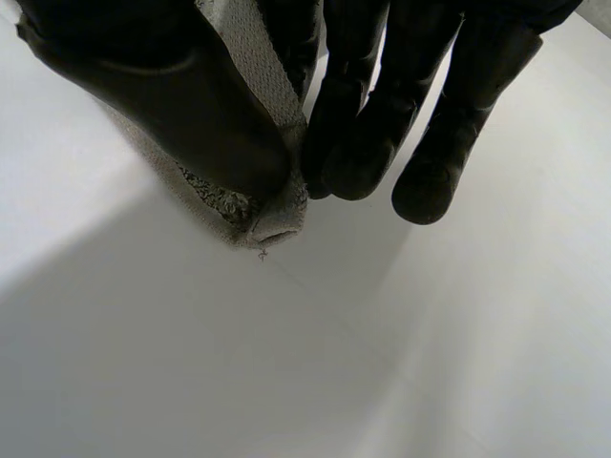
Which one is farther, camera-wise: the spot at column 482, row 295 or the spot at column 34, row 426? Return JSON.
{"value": "spot at column 482, row 295"}
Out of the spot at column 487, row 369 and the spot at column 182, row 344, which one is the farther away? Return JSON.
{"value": "spot at column 487, row 369"}
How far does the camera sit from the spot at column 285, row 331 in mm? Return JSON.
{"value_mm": 112}
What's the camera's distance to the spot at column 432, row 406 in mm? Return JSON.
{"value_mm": 117}
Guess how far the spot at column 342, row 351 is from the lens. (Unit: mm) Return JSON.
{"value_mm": 116}
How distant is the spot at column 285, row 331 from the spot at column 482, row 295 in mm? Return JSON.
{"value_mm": 84}
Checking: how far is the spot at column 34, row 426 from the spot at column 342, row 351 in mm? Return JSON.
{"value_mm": 79}
